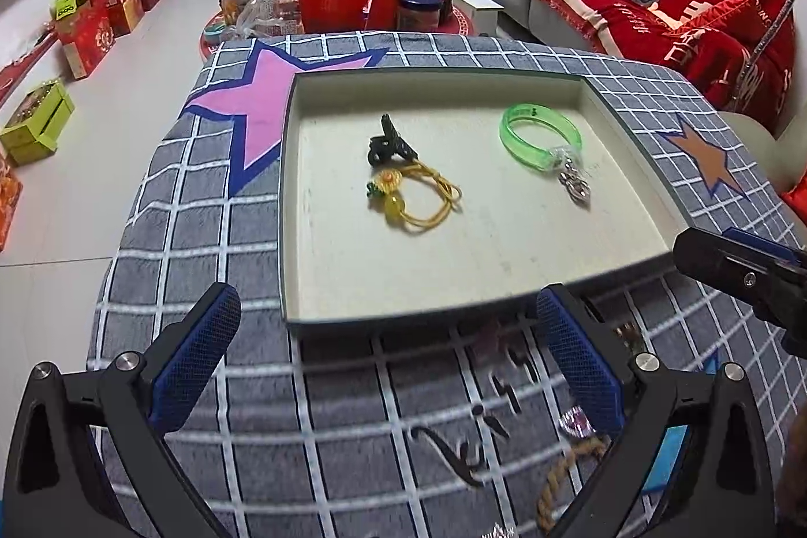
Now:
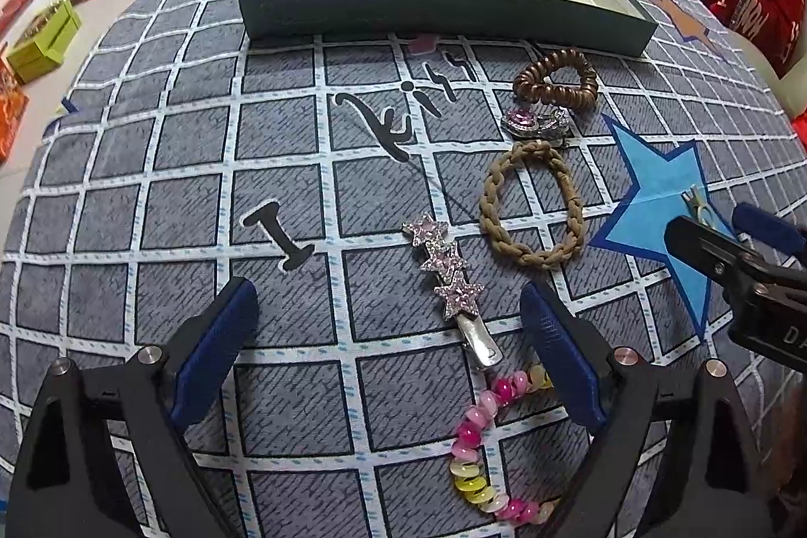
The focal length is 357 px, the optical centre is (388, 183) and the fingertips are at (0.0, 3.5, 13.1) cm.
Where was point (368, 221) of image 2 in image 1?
out of view
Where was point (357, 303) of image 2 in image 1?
out of view
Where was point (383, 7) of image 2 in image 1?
[444, 314]
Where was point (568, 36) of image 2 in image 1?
[619, 283]
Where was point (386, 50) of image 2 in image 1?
[451, 358]
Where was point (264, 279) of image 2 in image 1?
out of view
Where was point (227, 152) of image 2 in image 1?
[317, 493]
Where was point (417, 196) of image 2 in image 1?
[491, 514]
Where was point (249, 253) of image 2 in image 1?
out of view
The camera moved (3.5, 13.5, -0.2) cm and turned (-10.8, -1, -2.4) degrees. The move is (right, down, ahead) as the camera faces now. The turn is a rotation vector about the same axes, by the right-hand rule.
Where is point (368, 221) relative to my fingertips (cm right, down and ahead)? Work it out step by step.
Match in image 1: out of view, so can't triangulate
Estimated depth ≈ 13.5 cm
Right of the camera = (x − centre x) × depth / focal length = (368 − 388) × 13.5 / 357 = -0.8 cm
Down from the camera = (y − centre y) × depth / focal length = (221 − 183) × 13.5 / 357 = 1.4 cm
Offset = (right, down, depth) − fingertips = (-0.8, 1.4, 13.5) − (0.0, 3.5, 13.1) = (-0.8, -2.1, 0.4) cm
Between the fingers? no
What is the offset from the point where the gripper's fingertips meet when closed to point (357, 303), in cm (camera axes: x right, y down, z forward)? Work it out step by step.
Match in image 1: out of view, so can't triangulate
Estimated depth ≈ 11.8 cm
Right of the camera ≈ -1.1 cm
Down from the camera ≈ 4.1 cm
Offset = (right, down, depth) − fingertips = (-1.1, 4.1, 11.8) − (0.0, 3.5, 13.1) = (-1.1, 0.6, -1.3) cm
Between the fingers? yes
